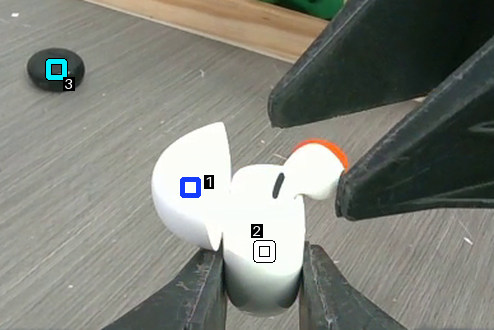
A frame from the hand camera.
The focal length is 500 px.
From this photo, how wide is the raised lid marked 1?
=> roughly 0.8 inches
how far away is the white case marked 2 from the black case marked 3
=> Looks like 15.5 inches.
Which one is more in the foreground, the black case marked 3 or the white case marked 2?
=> The white case is nearer the lens.
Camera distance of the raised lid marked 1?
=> Roughly 4.7 inches.
